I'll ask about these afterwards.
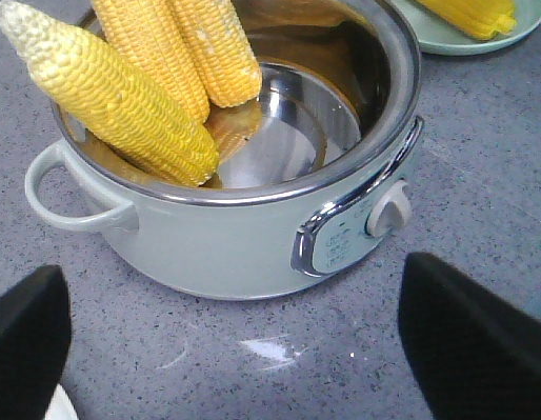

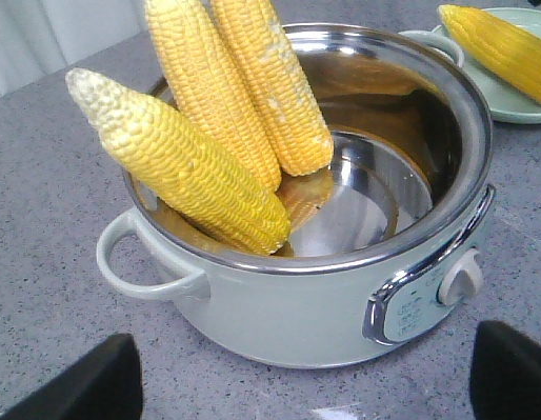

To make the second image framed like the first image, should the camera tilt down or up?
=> down
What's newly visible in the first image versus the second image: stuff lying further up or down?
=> down
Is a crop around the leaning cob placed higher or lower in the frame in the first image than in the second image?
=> higher
